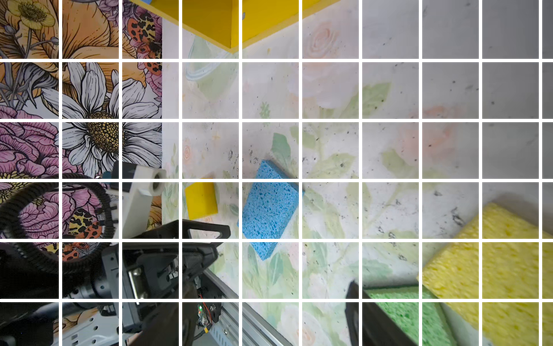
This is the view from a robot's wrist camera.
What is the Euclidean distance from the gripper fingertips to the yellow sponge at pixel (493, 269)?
159 millimeters.
